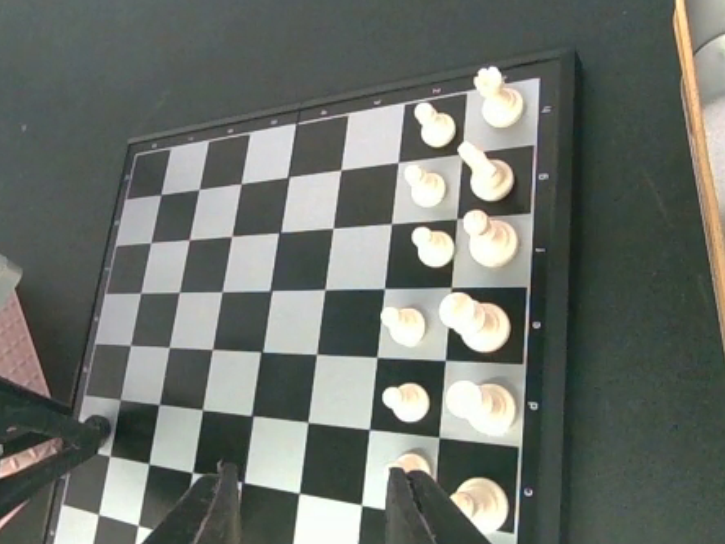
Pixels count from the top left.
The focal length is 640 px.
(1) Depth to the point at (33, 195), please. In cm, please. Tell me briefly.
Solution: In camera coordinates, the point at (33, 195) has a depth of 48.1 centimeters.
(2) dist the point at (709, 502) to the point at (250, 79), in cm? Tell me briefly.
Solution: As the crow flies, the point at (709, 502) to the point at (250, 79) is 32.3 centimeters.
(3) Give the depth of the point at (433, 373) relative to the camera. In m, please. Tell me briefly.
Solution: In this image, the depth of the point at (433, 373) is roughly 0.270 meters.
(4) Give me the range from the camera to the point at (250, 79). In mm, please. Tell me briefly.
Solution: Seen from the camera, the point at (250, 79) lies at a depth of 399 millimeters.
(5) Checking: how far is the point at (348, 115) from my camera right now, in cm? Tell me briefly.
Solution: Looking through the camera, the point at (348, 115) is about 33.5 centimeters away.
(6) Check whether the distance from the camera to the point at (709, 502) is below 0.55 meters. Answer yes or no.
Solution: yes
